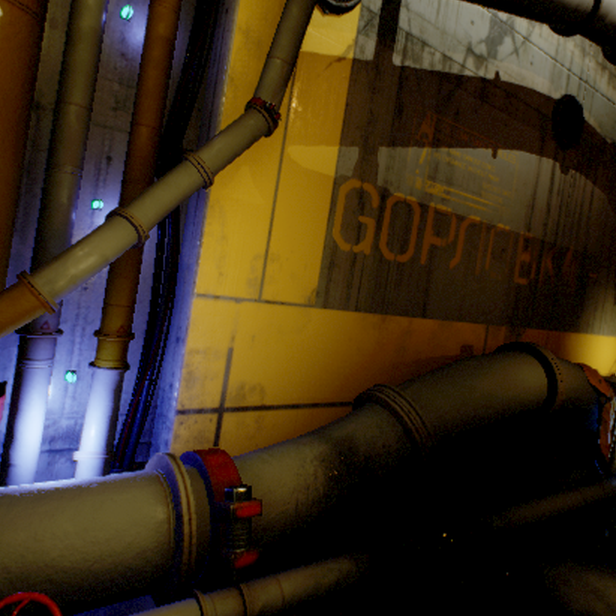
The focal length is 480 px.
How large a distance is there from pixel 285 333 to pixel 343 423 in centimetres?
111

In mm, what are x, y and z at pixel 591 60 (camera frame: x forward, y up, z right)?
(7329, 4035, 4629)

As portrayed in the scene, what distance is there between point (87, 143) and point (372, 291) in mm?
3209

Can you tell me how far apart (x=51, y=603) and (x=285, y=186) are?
3551mm

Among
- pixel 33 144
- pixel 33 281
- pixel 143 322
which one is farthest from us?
pixel 143 322

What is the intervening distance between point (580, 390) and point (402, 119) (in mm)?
4080

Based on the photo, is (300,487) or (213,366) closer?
(300,487)

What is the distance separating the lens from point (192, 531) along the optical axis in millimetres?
3162

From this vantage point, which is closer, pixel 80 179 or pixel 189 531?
pixel 189 531

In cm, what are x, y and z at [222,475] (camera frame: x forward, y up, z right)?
(346, -115, -58)

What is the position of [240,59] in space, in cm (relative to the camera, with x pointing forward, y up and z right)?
(420, 225, -60)

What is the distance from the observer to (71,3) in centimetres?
358

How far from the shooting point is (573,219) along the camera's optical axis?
7.66 meters

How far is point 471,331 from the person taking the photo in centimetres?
659

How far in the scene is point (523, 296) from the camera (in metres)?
7.17

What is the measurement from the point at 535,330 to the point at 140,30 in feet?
22.0

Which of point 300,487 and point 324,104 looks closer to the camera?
point 300,487

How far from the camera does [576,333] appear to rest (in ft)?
26.9

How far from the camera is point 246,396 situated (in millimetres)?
4789

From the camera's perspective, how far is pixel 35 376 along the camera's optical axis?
3.79 meters

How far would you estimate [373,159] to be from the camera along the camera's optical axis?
5200mm

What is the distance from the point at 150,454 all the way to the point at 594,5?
22.2 ft

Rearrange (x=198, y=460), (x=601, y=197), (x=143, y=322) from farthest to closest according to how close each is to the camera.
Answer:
(x=601, y=197) → (x=143, y=322) → (x=198, y=460)
